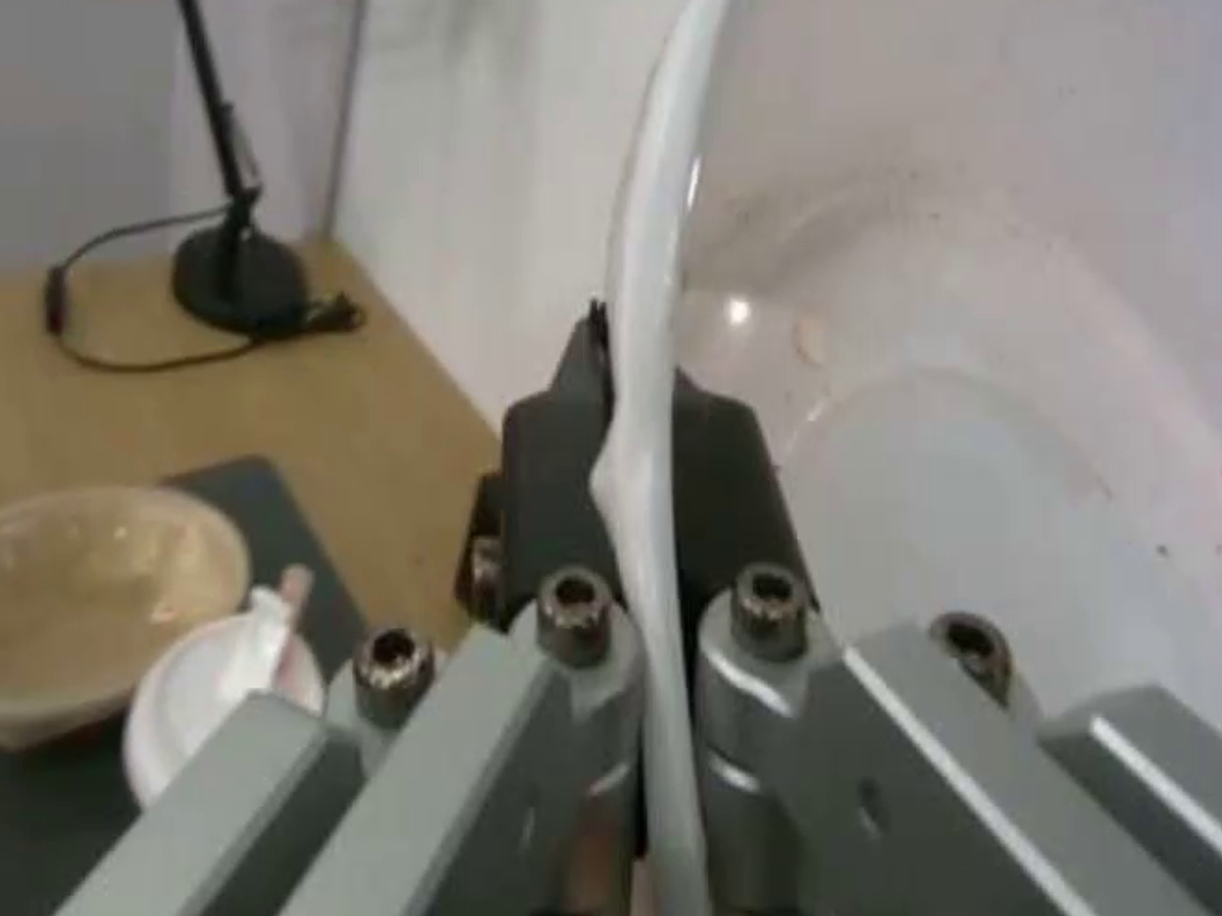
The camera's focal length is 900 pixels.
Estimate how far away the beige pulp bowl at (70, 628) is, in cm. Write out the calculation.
True size ≈ 14.9 cm
Edges: (18, 503), (107, 715)
Apparent size = √((107 - 18)² + (715 - 503)²) = 230 px
Depth = focal length × true size / apparent size = 900 × 14.9 / 230 = 58.3 cm
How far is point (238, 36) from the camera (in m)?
1.216
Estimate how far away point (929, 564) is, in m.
0.184
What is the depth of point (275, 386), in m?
0.895
